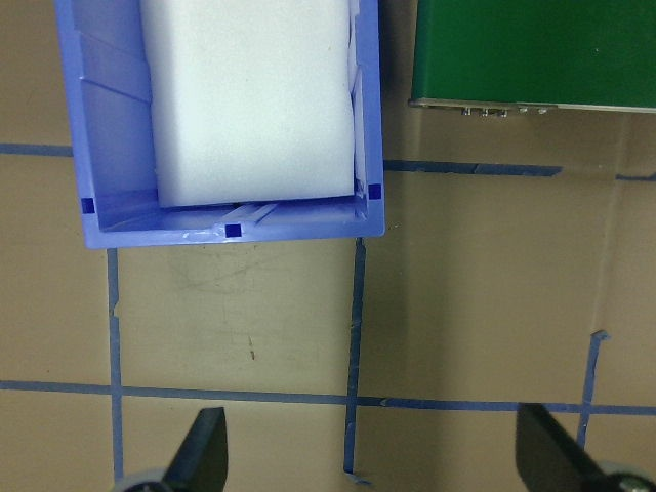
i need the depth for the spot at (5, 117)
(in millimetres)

~443 millimetres.

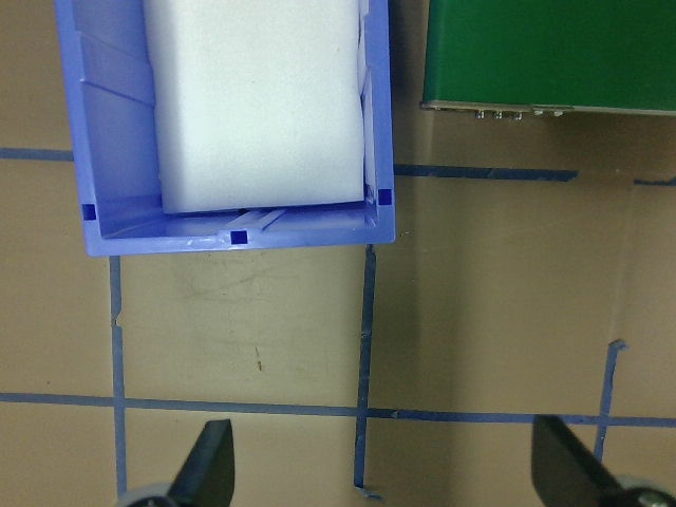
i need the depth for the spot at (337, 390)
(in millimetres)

~484 millimetres.

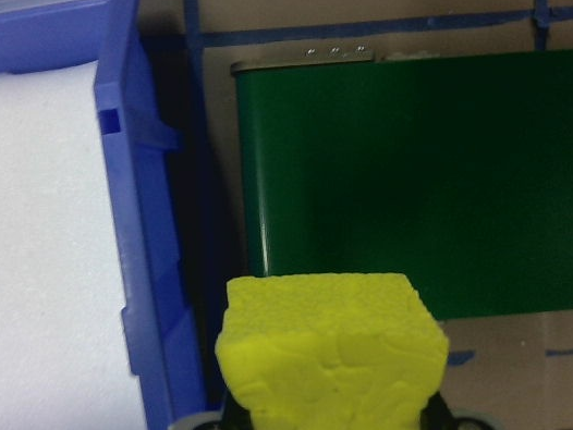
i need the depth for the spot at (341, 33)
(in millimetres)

~350 millimetres.

